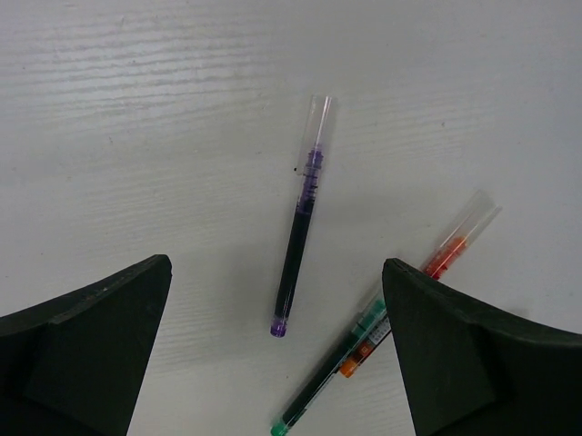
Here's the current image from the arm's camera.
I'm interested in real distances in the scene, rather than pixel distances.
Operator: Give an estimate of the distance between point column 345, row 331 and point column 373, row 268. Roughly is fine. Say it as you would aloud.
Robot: four centimetres
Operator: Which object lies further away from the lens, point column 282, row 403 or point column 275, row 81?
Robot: point column 282, row 403
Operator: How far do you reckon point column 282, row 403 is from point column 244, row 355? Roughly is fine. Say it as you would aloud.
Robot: four centimetres
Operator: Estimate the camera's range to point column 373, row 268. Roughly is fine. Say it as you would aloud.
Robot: twenty-two centimetres
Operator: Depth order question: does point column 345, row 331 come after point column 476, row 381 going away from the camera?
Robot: yep
